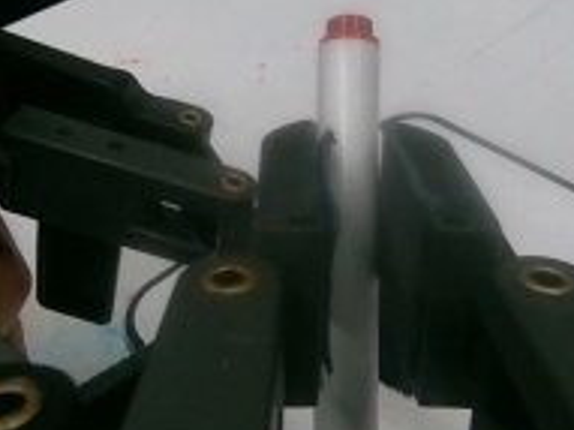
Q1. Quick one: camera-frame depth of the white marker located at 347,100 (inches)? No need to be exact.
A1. The camera sees the white marker located at 347,100 at a depth of 4 in.

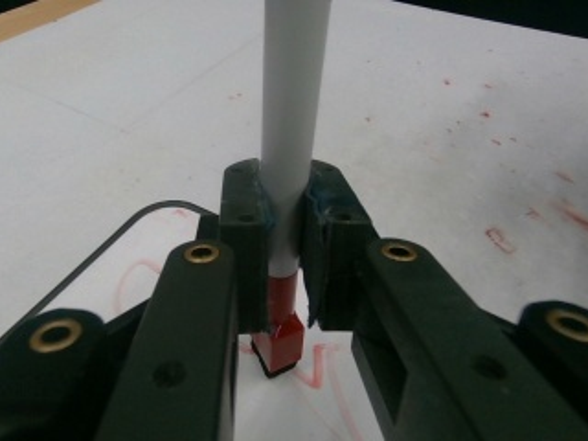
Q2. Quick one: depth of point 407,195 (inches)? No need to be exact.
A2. The camera sees point 407,195 at a depth of 8 in.

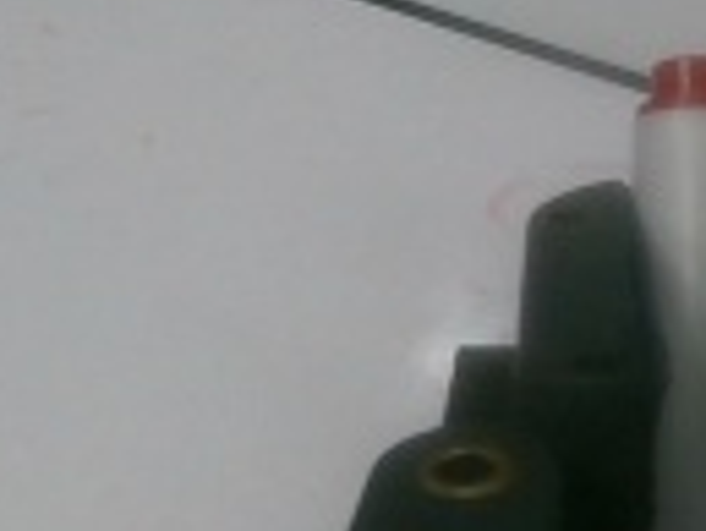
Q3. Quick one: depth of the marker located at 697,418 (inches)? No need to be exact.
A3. The camera sees the marker located at 697,418 at a depth of 4 in.

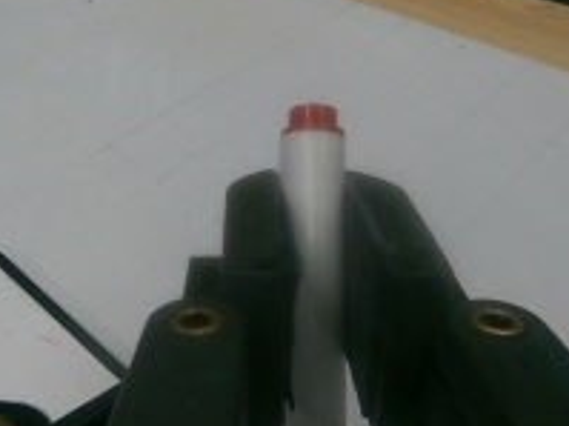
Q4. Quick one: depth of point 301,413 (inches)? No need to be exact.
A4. The camera sees point 301,413 at a depth of 4 in.

